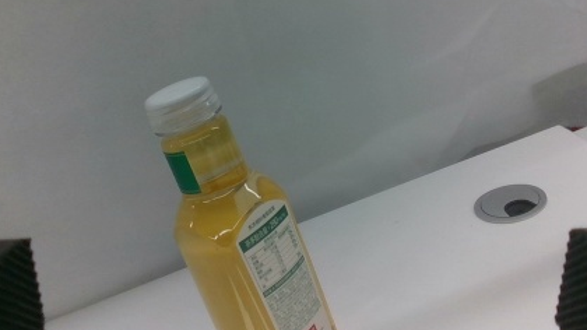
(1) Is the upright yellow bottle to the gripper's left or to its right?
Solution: The upright yellow bottle? left.
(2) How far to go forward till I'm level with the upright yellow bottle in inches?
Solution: 7.8 inches along the approach axis.
